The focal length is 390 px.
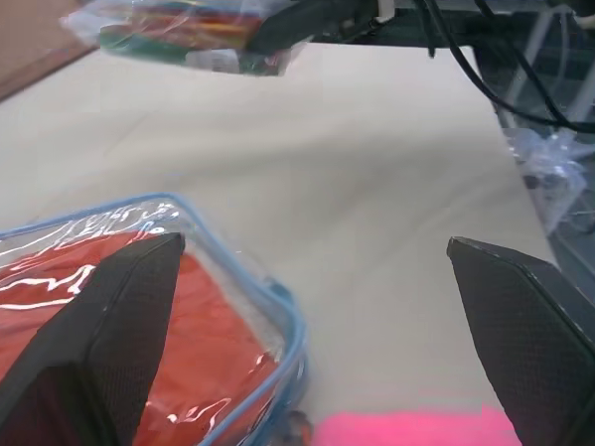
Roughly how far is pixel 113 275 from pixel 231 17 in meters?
0.239

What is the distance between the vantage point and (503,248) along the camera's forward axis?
8.9 centimetres

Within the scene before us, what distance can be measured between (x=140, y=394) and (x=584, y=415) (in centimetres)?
7.3

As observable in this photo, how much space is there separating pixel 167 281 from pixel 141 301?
0.016m

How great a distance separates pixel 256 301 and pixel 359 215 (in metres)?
0.118

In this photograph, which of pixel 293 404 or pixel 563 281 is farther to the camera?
pixel 293 404

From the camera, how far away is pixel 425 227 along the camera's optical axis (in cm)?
30.0

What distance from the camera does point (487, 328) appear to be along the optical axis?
0.274ft

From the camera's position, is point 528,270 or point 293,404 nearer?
point 528,270

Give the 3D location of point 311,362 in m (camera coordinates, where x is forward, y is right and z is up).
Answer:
(0.217, 0.008, -0.077)

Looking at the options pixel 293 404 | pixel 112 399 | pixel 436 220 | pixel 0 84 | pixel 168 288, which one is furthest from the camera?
pixel 0 84

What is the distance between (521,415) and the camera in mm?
70

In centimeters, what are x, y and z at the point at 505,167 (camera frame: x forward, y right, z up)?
(36.3, 19.2, 5.2)

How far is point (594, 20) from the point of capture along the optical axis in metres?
0.280

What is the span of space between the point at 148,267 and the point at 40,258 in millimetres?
227

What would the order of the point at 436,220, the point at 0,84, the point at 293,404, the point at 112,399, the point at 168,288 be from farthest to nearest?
the point at 0,84 → the point at 436,220 → the point at 293,404 → the point at 168,288 → the point at 112,399

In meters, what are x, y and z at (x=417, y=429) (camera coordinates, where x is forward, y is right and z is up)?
(0.188, 0.058, -0.100)

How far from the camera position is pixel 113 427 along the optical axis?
6.2 cm

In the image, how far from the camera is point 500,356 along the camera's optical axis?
77 millimetres

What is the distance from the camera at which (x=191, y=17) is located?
26.1cm

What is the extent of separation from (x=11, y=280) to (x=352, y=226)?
23.1 centimetres

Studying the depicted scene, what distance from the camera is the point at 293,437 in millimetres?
188

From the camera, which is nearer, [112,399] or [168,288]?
[112,399]
